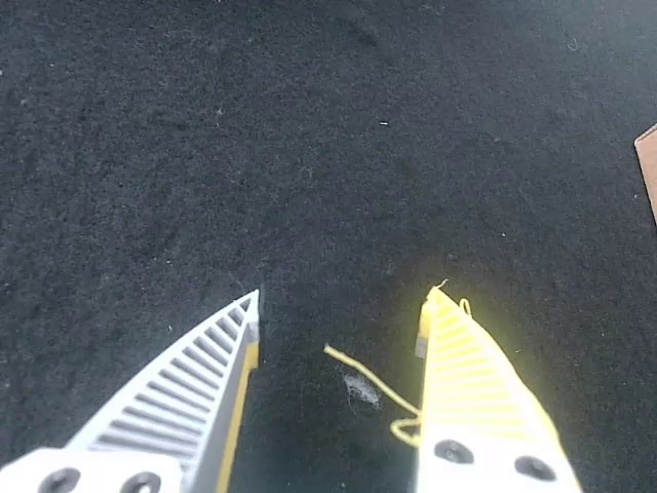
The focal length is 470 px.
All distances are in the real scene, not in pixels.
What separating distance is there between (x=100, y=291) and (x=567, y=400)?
0.180 metres

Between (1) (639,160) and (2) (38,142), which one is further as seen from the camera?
(1) (639,160)

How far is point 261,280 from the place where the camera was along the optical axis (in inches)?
6.69

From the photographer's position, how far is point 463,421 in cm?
8.8

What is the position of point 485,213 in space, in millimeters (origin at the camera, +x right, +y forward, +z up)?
(75, 208, 12)

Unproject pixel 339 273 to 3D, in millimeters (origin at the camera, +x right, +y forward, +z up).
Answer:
(9, 180, -13)

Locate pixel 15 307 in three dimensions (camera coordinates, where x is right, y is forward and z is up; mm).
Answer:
(-93, 145, -21)

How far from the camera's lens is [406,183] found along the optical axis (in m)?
0.203

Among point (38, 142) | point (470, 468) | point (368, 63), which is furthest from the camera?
point (368, 63)

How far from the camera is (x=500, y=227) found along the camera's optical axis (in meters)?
0.208

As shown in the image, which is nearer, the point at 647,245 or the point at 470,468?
the point at 470,468

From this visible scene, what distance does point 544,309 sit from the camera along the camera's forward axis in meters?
0.199

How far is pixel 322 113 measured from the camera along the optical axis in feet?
0.670

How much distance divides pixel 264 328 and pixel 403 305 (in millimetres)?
56

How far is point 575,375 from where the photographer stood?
191 millimetres

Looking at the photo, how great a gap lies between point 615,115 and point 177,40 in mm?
230

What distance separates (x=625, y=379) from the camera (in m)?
0.197

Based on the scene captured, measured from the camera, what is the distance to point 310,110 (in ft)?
0.665

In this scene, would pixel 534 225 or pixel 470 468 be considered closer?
pixel 470 468

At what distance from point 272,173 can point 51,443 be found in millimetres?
116

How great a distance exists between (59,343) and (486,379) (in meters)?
0.124

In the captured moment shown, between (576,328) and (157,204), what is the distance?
17.8cm

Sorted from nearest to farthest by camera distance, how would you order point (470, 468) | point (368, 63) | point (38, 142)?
point (470, 468) < point (38, 142) < point (368, 63)
